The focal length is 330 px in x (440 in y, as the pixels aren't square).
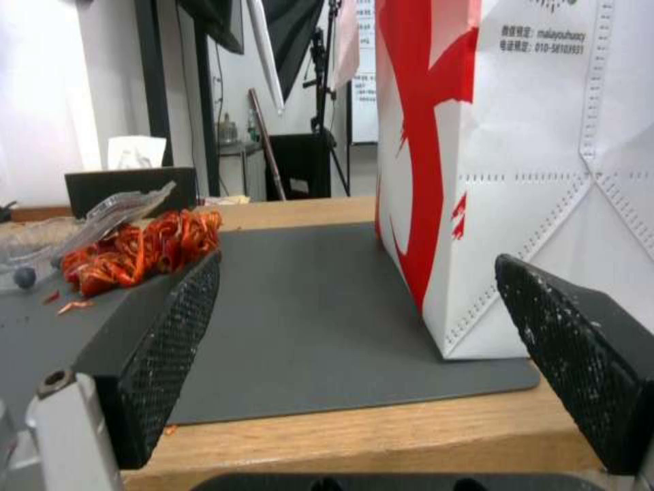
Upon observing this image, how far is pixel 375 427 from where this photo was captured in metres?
0.186

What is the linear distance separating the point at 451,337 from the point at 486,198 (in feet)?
0.239

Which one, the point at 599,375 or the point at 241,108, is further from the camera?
the point at 241,108

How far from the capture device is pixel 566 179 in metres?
0.203

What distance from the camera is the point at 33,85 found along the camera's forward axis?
680mm

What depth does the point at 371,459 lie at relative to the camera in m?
0.172

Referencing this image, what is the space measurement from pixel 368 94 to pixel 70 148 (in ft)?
6.961

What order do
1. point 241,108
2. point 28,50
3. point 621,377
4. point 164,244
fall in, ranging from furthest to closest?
point 241,108 > point 28,50 > point 164,244 > point 621,377

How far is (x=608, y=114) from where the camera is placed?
0.197 meters

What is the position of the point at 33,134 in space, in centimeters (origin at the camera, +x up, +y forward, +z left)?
(18.2, 70.3, 63.1)

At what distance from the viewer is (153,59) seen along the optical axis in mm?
851

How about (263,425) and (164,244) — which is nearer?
(263,425)

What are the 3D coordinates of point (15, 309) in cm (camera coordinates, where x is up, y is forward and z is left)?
(-4.7, 33.2, 31.6)

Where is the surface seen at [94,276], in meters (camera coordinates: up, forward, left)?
(-0.024, 0.354, 0.253)

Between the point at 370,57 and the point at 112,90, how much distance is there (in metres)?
2.015

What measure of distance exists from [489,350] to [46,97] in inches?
34.97

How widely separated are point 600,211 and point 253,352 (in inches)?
9.78

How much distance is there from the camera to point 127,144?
718 mm

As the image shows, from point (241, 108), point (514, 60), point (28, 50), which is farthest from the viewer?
point (241, 108)

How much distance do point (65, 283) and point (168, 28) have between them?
892mm

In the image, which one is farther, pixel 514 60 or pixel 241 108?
pixel 241 108

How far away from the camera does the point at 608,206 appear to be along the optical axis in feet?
0.675

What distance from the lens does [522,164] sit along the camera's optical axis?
201mm
